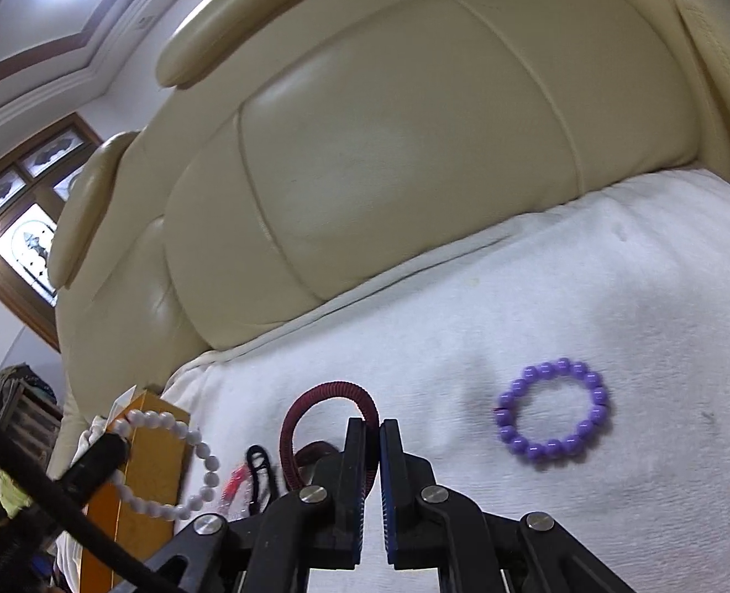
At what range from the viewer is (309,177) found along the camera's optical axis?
0.962 feet

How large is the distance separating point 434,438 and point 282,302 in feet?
0.73

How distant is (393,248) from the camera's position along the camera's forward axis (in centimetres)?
29.2

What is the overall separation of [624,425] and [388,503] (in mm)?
120

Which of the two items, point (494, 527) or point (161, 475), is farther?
point (161, 475)

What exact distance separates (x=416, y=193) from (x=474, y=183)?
49 millimetres

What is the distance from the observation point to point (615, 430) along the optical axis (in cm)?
11.5

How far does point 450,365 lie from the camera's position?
0.20m

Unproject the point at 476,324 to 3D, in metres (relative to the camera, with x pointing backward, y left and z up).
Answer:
(-0.212, -0.072, -0.017)

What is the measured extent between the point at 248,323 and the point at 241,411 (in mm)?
112

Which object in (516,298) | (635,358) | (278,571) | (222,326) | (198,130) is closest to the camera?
(278,571)

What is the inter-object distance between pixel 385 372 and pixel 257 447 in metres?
0.12

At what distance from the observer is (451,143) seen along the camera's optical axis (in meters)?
0.25

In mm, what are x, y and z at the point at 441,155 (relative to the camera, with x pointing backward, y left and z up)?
(-256, -61, 116)

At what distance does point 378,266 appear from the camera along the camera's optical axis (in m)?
0.30

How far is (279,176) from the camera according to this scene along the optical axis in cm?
30.5

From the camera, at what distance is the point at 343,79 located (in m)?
0.27

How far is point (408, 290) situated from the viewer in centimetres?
27.9

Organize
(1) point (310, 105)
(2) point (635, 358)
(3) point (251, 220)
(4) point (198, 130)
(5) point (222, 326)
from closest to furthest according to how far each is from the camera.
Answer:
1. (2) point (635, 358)
2. (1) point (310, 105)
3. (3) point (251, 220)
4. (5) point (222, 326)
5. (4) point (198, 130)

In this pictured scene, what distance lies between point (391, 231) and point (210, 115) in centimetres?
36.9

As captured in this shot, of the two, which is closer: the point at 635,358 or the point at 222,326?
the point at 635,358

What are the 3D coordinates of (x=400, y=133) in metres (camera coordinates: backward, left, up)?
(-0.260, -0.029, 0.137)

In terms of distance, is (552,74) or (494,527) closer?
(494,527)
